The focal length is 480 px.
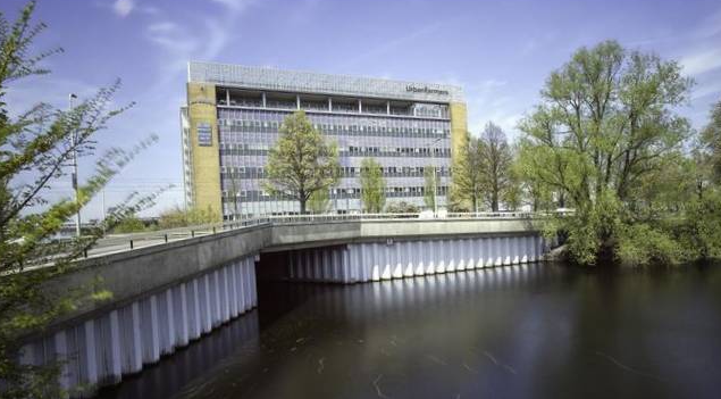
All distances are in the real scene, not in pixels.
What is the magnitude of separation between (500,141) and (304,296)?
114 ft

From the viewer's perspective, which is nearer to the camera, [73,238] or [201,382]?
[73,238]

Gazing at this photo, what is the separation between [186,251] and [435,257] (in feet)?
79.0

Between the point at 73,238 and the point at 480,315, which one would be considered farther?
the point at 480,315

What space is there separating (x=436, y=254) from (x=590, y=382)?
2462 centimetres

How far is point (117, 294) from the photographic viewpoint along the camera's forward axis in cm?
1443

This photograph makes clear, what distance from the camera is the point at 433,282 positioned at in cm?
3573

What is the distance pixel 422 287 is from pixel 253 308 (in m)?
12.0

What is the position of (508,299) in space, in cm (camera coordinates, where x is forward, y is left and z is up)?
(2796, -862, -584)

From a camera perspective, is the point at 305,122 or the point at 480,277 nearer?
the point at 480,277

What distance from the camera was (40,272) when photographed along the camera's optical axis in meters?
6.17

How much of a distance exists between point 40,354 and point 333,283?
2519 centimetres

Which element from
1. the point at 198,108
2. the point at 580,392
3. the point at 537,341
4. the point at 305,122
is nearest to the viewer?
the point at 580,392

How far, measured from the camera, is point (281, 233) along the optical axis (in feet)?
106

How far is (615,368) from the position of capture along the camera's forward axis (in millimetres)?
15939

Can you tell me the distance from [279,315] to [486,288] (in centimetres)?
1406

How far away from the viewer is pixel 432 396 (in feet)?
47.1

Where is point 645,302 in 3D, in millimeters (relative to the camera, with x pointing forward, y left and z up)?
(24779, -14693, -5329)

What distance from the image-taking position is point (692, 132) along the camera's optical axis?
114ft

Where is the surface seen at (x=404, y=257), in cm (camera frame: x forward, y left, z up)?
(3819, -354, -464)

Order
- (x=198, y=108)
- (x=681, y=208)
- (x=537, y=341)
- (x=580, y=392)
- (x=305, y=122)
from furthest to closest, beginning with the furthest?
(x=198, y=108), (x=305, y=122), (x=681, y=208), (x=537, y=341), (x=580, y=392)

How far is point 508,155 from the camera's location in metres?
56.5

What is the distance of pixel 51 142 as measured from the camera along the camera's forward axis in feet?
20.8
